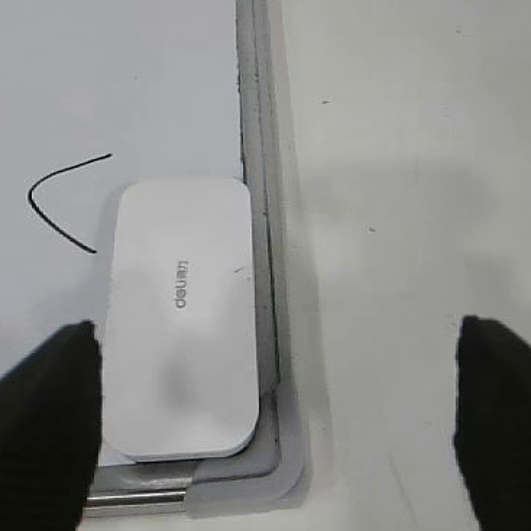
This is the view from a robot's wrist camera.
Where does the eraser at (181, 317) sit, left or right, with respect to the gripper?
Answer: left
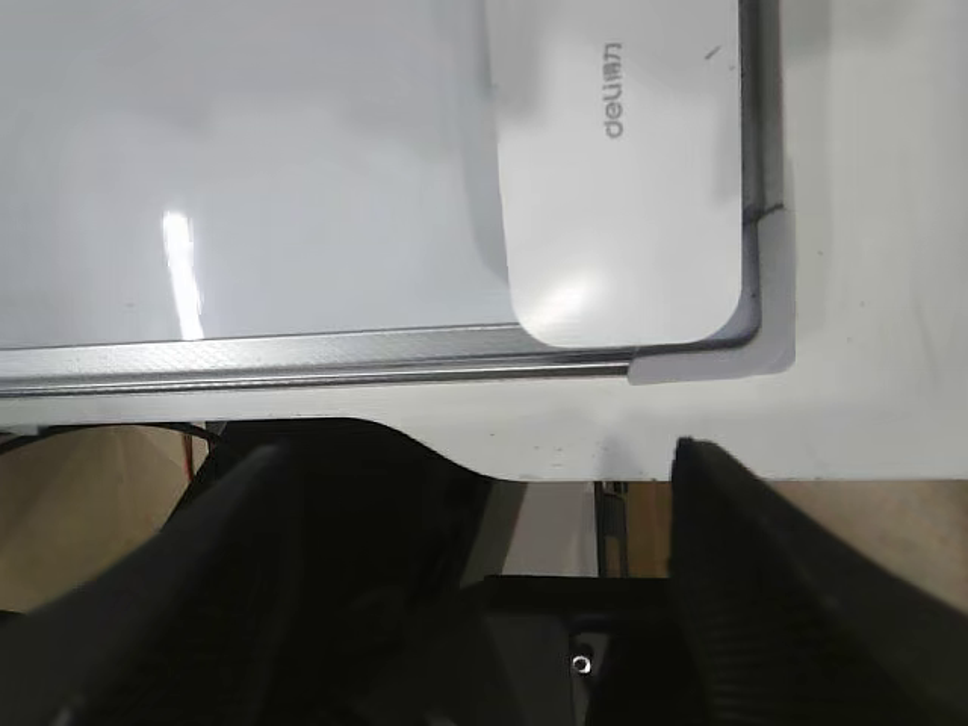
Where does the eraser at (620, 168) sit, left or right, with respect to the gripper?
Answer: right
